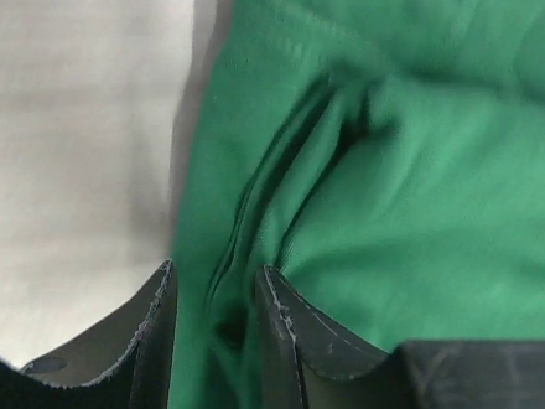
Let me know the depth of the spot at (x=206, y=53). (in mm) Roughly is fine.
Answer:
Depth: 140 millimeters.
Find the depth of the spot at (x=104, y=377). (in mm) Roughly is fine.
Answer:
Roughly 64 millimeters from the viewpoint.
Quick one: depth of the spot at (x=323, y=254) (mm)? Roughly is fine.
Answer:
The camera is 161 millimeters from the spot at (x=323, y=254).
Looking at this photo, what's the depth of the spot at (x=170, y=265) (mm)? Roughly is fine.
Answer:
About 144 millimeters from the camera.
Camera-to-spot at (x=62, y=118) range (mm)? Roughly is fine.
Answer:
That's 132 millimeters.
